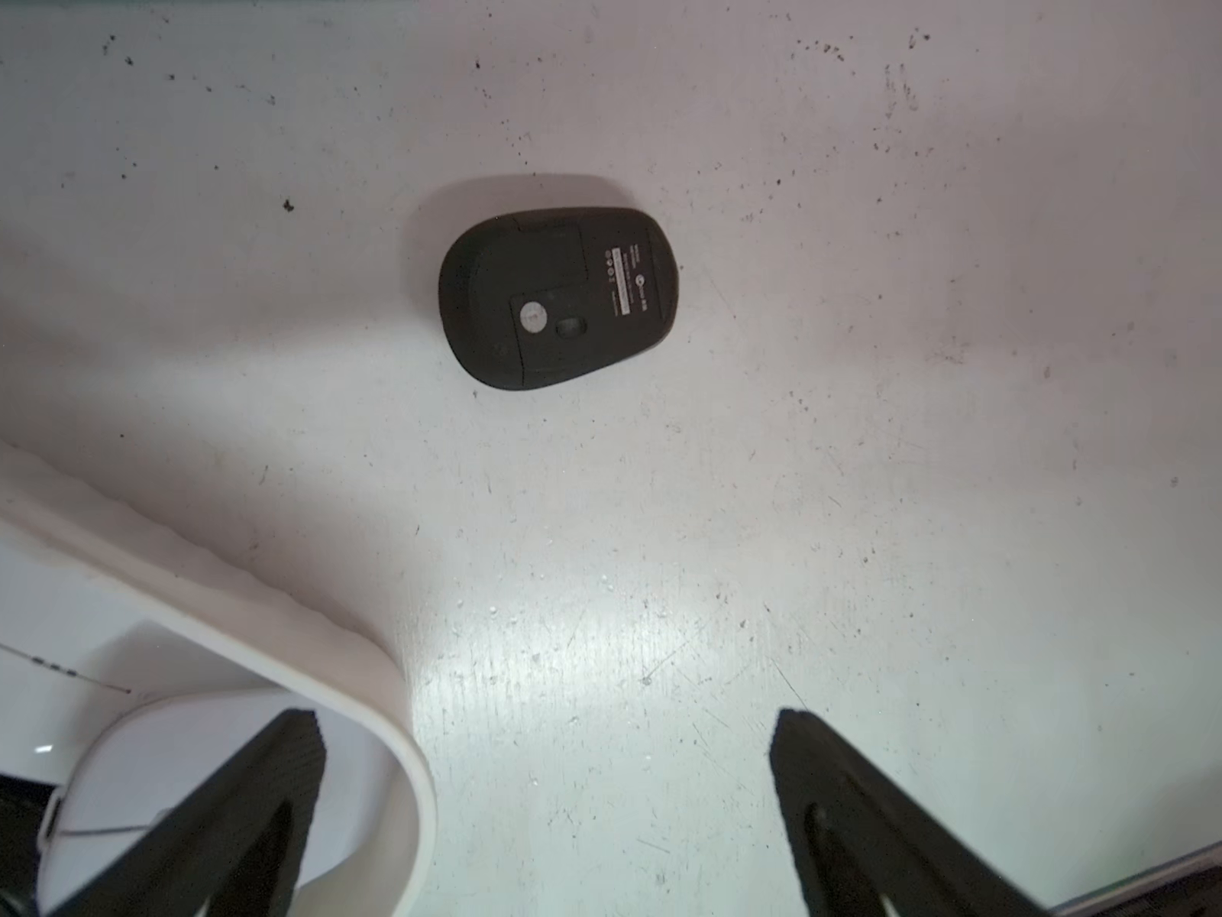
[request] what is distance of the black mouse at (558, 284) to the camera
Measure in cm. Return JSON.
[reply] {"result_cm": 18.6}
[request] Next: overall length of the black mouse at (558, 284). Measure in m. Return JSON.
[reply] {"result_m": 0.092}
